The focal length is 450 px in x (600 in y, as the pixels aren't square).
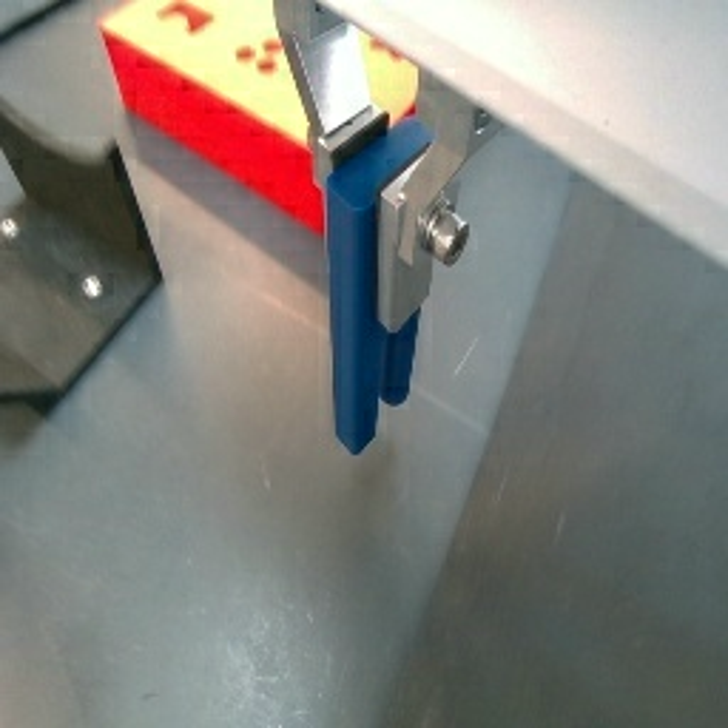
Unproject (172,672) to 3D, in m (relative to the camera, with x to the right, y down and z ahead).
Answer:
(-0.077, 0.097, 0.185)

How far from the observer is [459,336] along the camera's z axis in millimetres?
267

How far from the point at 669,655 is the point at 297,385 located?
0.18 m

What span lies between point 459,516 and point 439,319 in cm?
9.4

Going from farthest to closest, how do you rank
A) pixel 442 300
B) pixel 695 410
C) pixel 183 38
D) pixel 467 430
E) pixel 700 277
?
pixel 183 38 → pixel 442 300 → pixel 467 430 → pixel 700 277 → pixel 695 410

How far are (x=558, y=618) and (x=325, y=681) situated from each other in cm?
9.6

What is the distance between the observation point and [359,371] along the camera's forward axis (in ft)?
0.54

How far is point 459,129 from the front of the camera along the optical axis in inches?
3.65

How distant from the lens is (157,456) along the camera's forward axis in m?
0.23

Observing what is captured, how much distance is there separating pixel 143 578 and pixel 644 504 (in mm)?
205

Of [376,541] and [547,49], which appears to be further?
[376,541]

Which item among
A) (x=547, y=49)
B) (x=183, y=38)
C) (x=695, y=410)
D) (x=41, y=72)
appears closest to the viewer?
(x=547, y=49)

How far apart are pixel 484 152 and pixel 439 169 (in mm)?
273

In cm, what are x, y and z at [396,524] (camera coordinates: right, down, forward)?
(2.0, 5.8, 21.5)

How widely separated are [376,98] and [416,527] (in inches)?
7.99

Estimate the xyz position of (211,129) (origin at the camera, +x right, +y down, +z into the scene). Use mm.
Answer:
(-101, -124, 311)

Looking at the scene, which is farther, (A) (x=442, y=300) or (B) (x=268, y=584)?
(A) (x=442, y=300)

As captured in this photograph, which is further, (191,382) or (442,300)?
(442,300)

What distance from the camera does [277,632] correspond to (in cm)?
19.3

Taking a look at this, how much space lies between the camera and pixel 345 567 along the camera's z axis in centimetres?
20.6

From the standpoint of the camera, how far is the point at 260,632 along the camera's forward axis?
0.631 feet

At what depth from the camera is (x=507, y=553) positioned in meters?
0.18

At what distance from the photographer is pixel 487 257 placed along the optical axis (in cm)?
29.8
